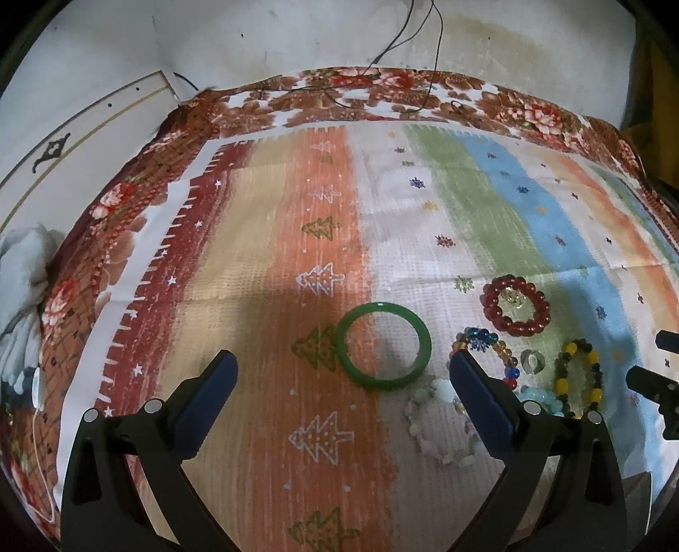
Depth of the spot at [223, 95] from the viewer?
~619 mm
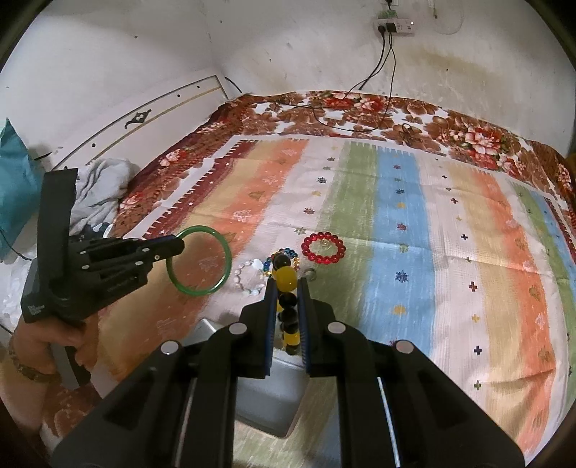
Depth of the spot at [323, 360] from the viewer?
~67 mm
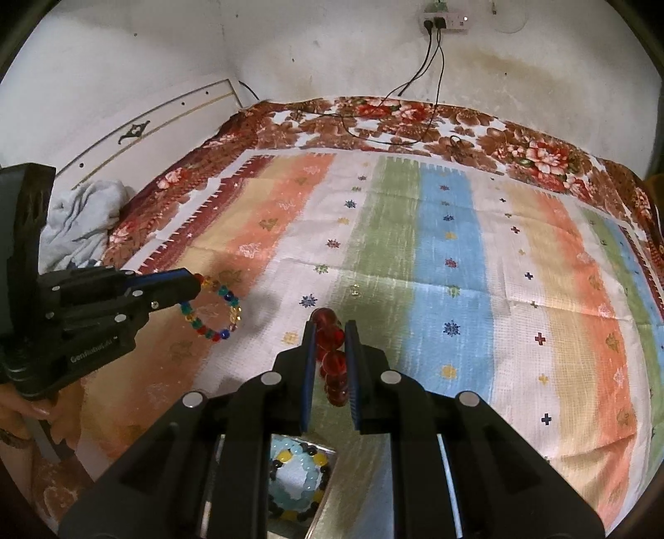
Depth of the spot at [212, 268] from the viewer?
~389 mm
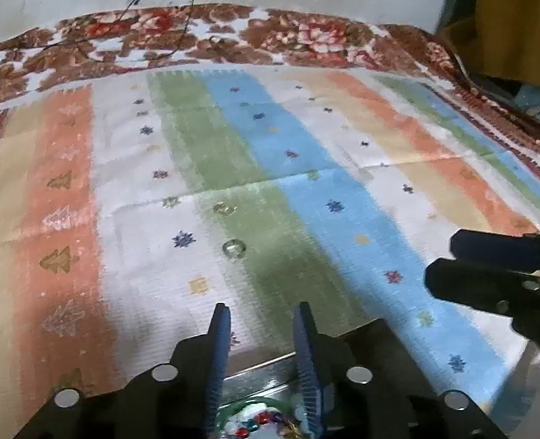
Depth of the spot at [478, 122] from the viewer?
~811 mm
